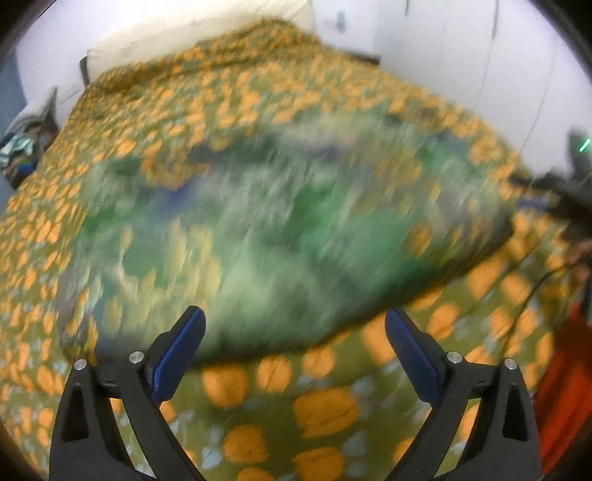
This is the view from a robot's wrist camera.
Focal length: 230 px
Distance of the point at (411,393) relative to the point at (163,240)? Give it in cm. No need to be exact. Approximately 27 cm.
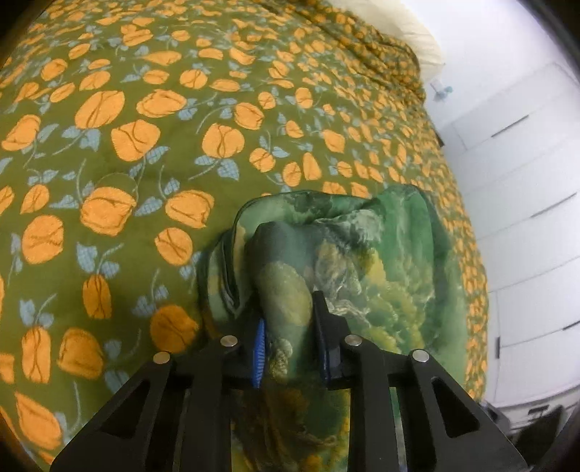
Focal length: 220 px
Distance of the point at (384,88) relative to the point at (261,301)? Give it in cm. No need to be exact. Approximately 98 cm.
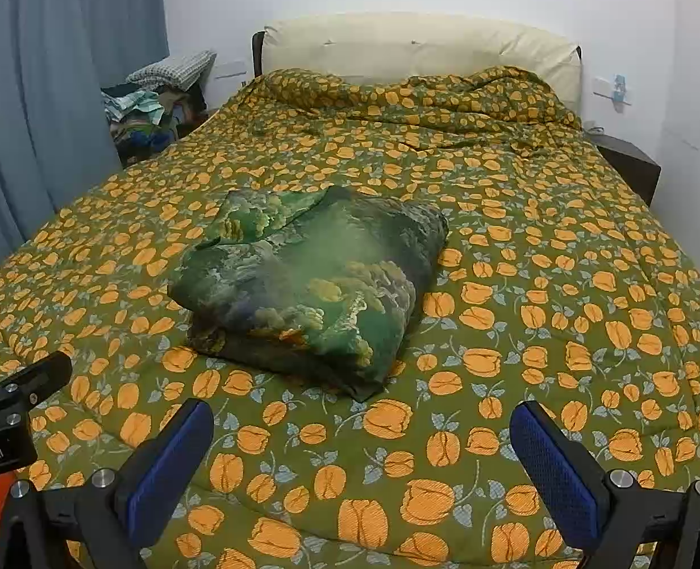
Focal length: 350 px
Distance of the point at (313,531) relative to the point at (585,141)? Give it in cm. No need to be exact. Approximately 155 cm.
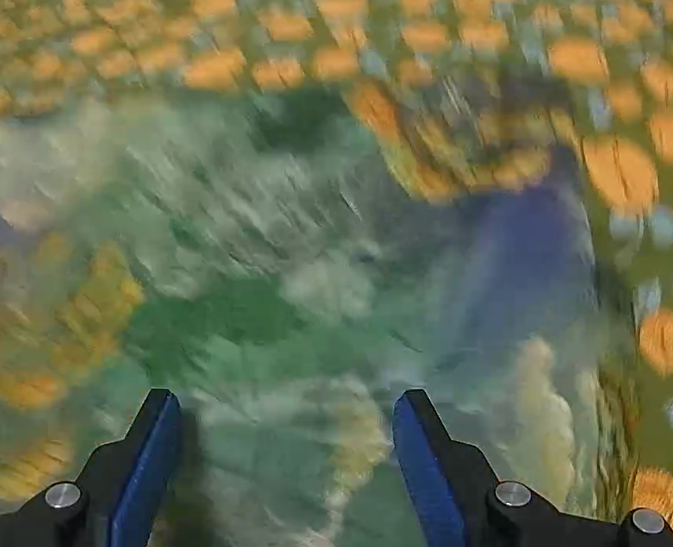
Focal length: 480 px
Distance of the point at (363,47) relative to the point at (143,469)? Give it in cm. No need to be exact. Approximately 34 cm.
